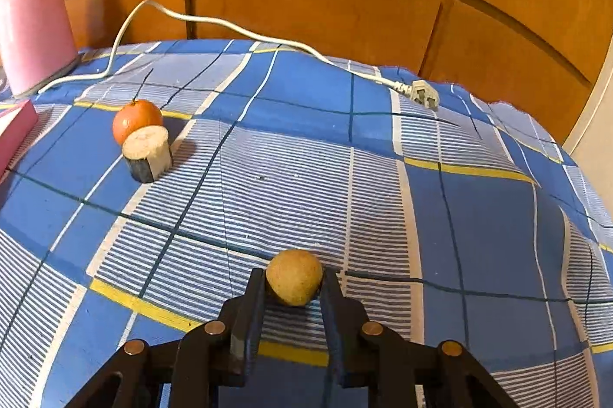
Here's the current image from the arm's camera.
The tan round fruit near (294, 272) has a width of 1 inch.
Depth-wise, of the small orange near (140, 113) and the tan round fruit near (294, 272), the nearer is the tan round fruit.
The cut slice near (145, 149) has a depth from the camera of 6 inches.
